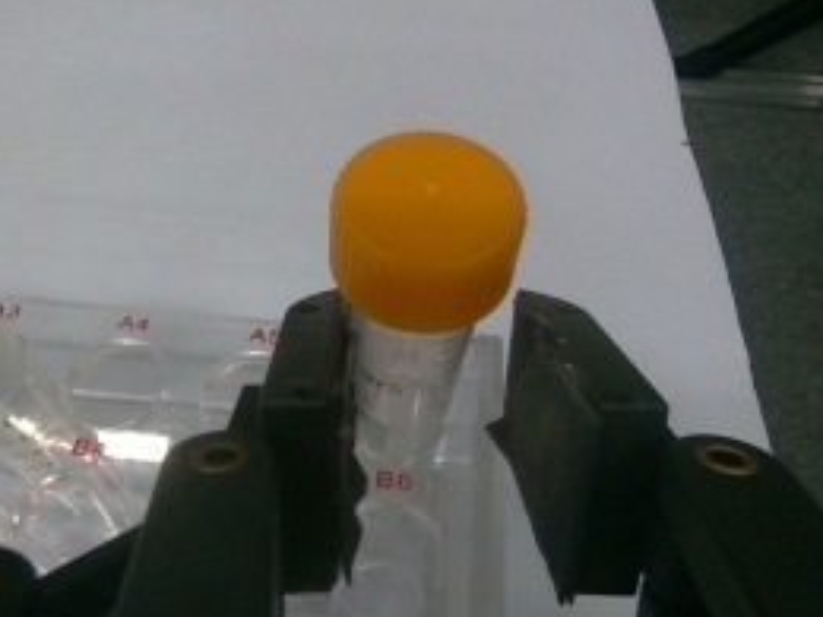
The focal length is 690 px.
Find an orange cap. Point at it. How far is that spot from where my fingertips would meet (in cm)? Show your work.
Where the fingertips would meet: pixel (417, 365), depth ≈ 11.2 cm
Orange cap: pixel (425, 197), depth ≈ 6.1 cm
Forward = object depth − fingertip depth = 6.1 − 11.2 = -5.1 cm
Right of the fingertips ≈ -0.3 cm
Down from the fingertips ≈ -1.9 cm
Straight-line distance = √(forward² + right² + down²) = √((-5.1)² + (-0.3)² + (-1.9)²) = 5.5 cm
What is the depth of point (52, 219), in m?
0.228
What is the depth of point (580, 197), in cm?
23.4
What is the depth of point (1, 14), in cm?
28.9
